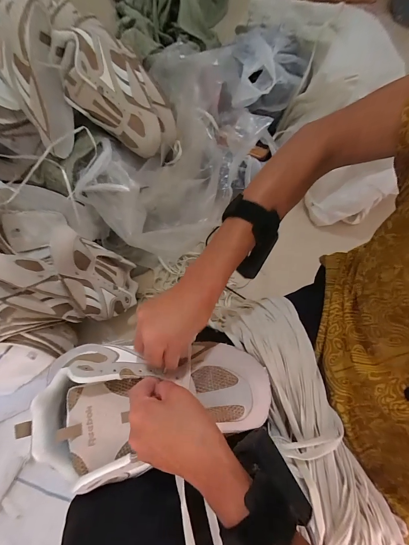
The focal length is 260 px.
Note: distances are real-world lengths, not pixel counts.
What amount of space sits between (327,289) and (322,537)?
0.268 meters

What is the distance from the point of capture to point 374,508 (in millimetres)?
266

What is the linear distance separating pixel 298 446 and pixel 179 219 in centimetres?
51.6

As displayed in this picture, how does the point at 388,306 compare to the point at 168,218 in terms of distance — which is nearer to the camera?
the point at 388,306

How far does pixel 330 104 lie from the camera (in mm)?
690

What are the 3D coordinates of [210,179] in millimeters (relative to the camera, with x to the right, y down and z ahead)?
(12, -212, 617)

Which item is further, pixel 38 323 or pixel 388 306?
pixel 38 323

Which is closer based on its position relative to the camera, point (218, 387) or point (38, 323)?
point (218, 387)

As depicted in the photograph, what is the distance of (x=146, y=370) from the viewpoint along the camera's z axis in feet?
0.913

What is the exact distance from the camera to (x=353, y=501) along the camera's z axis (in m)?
0.265

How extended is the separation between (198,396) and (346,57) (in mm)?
796

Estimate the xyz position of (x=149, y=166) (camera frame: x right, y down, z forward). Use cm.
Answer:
(-13.4, -25.1, 63.8)

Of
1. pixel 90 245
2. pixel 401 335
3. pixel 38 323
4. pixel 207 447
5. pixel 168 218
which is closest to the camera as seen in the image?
pixel 207 447

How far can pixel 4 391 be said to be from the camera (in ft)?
1.864

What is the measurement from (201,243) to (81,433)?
57.3 centimetres

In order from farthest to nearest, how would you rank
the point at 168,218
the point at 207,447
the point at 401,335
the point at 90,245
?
1. the point at 168,218
2. the point at 90,245
3. the point at 401,335
4. the point at 207,447

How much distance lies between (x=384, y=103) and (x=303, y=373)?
283mm

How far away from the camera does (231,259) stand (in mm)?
273

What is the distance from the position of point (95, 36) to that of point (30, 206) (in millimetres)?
378

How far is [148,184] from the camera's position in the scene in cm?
64.5

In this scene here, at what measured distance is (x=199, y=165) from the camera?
2.110ft

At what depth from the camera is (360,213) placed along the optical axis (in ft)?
2.538

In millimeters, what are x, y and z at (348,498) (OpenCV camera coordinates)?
(149, 237, 265)
